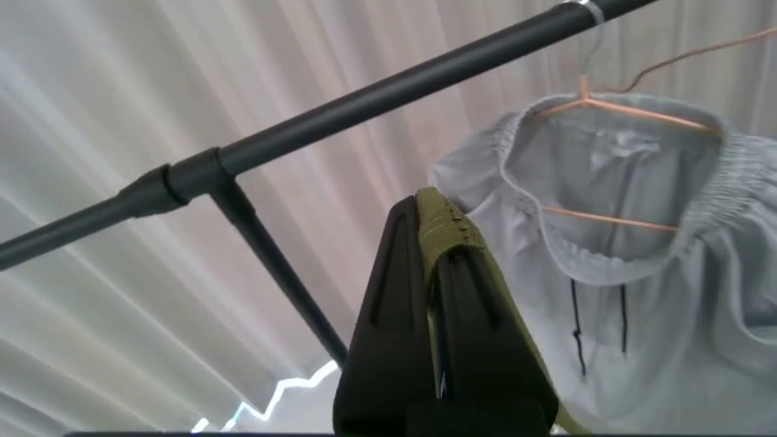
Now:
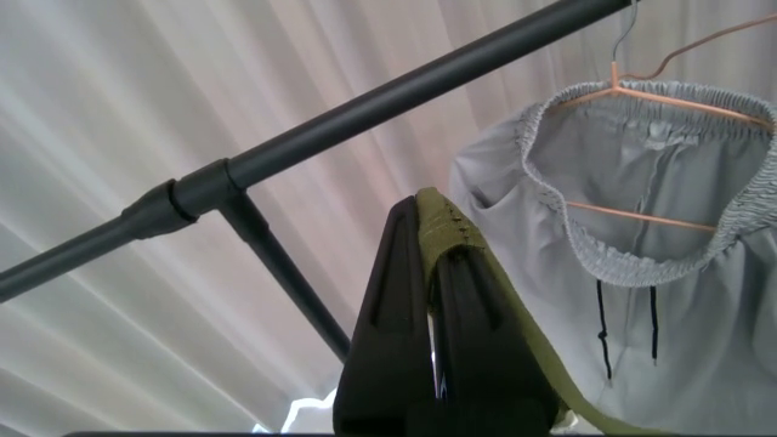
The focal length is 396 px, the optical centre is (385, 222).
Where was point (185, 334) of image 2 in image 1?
[179, 314]
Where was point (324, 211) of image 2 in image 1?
[319, 200]
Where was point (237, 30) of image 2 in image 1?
[240, 20]
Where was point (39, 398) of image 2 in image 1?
[35, 370]
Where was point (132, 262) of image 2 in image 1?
[129, 241]
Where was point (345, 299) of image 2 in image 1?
[337, 286]
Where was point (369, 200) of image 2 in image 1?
[363, 191]
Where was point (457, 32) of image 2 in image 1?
[454, 31]
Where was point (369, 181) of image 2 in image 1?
[365, 173]
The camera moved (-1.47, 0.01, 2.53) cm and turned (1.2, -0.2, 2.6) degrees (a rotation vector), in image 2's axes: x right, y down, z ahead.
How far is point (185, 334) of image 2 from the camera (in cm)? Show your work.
In image 1: (179, 314)
Lens distortion: small
Without the rotation = (179, 314) rotated by (-1.2, 0.2, -2.6) degrees = (184, 332)
Parallax in y = 332 - 334 = -2 px, too small to triangulate
Estimated depth: about 114.4 cm
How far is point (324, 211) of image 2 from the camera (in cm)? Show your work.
In image 1: (319, 200)
Lens distortion: small
Without the rotation = (319, 200) rotated by (-1.2, 0.2, -2.6) degrees = (320, 211)
Parallax in x = 320 - 324 = -4 px, too small to triangulate
Estimated depth: about 104.3 cm
